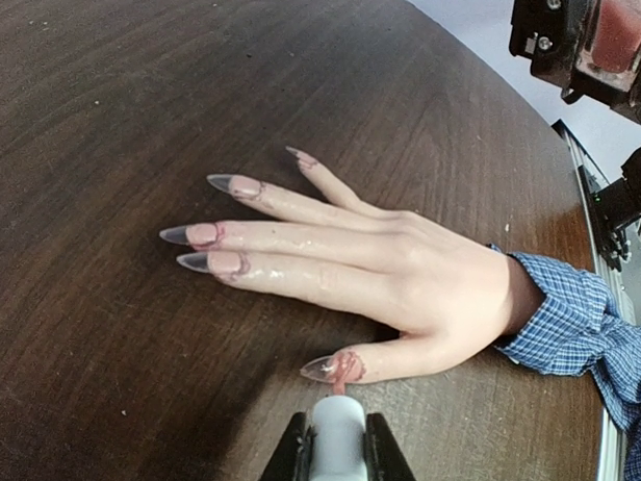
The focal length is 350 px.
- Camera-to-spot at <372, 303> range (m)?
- approximately 0.142 meters
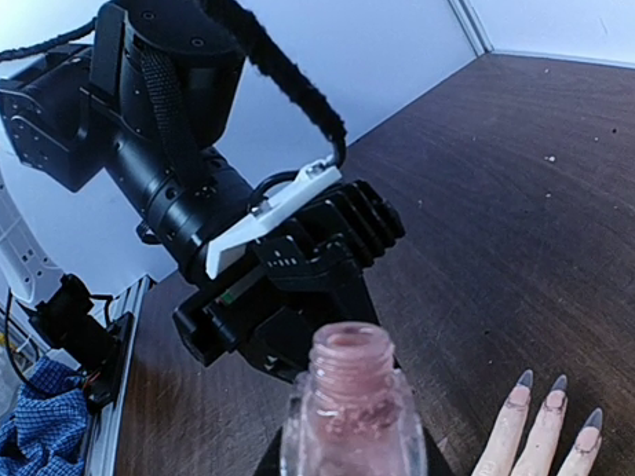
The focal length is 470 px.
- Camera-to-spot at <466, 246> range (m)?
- approximately 0.378 meters
